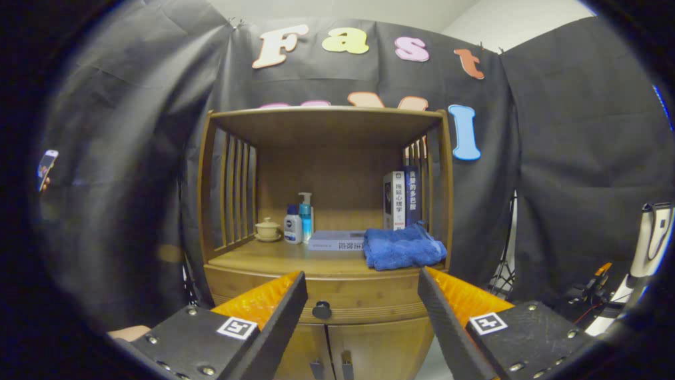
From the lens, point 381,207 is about 776 mm away.
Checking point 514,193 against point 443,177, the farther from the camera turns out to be point 514,193.
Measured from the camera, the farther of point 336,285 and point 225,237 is point 225,237.
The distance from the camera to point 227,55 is 864 mm.
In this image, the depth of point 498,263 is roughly 947 mm.
